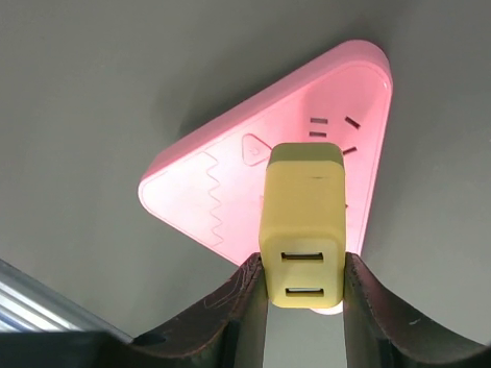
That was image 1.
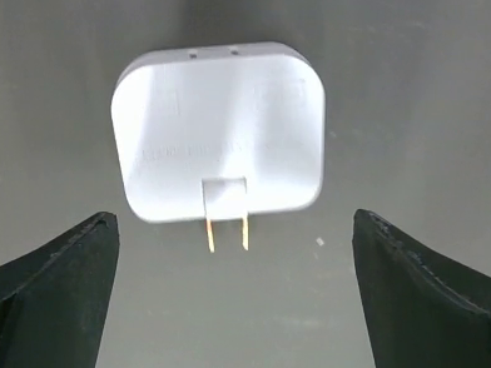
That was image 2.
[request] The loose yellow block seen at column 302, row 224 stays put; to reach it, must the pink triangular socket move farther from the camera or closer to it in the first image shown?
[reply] closer
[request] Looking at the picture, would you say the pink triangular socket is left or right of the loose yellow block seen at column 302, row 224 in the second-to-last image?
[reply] left
